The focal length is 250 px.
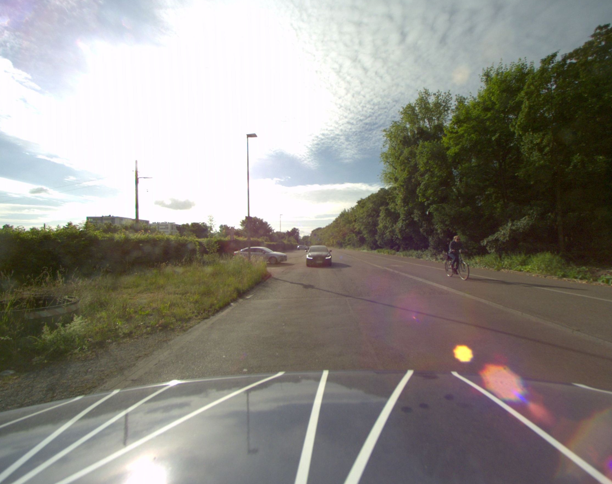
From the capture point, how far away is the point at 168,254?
1664cm

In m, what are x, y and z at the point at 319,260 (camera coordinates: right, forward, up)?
(1.05, 17.65, -1.29)

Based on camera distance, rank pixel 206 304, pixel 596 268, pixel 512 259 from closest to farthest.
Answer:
pixel 206 304, pixel 596 268, pixel 512 259

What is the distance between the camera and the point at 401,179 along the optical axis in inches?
870

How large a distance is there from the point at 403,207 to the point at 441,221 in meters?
5.79

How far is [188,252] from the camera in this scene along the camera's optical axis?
1825cm

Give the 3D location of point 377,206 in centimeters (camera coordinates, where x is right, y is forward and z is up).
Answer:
(1213, 4121, 595)

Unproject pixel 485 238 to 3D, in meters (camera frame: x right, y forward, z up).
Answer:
(10.75, 13.99, 0.17)

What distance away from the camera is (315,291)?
8.94 m

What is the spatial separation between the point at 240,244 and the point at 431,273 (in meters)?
24.4

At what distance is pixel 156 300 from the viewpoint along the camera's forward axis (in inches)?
286

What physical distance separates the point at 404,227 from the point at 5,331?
78.8 ft

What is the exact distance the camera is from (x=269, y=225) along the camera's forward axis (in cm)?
7337

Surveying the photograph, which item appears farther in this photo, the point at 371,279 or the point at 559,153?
the point at 559,153

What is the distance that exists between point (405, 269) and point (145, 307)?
9.77 m

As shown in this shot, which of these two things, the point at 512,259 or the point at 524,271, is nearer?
the point at 524,271

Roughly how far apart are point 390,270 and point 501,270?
4.14 m

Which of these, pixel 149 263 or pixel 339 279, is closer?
pixel 339 279

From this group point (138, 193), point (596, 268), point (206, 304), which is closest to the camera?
point (206, 304)

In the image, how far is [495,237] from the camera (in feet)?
41.9

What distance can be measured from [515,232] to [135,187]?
26.2m

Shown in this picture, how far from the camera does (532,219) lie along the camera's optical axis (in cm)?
1210

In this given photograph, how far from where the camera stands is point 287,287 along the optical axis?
9903mm
